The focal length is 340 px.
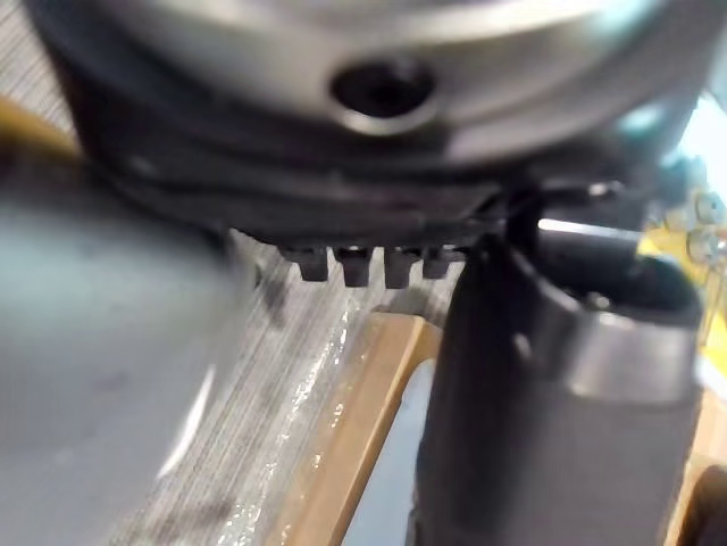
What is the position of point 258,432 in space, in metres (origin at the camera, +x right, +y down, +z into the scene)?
(-0.216, 0.252, 0.606)

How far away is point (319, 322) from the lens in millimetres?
643

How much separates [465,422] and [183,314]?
6.7cm

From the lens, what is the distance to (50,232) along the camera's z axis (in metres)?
0.05

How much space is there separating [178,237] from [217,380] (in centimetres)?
4.4

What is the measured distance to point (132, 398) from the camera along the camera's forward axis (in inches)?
2.93

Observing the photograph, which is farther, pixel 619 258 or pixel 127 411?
pixel 127 411

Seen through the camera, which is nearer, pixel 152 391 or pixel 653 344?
pixel 653 344

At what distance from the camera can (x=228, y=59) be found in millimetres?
41

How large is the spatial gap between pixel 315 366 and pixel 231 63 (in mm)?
629

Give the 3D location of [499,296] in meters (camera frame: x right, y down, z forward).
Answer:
(0.019, 0.001, 0.053)

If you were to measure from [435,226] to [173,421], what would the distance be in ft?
0.26

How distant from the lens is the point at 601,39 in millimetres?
39

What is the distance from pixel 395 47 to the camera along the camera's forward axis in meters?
0.04

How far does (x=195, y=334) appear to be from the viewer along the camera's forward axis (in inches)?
3.30

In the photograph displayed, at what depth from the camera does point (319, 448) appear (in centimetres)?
61.7

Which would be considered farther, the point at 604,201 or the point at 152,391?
the point at 152,391

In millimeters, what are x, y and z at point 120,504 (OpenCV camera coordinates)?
(-62, 51, 81)

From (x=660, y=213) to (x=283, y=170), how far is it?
5.8cm

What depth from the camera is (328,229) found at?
0.274ft

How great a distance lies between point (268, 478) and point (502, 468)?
2.194ft
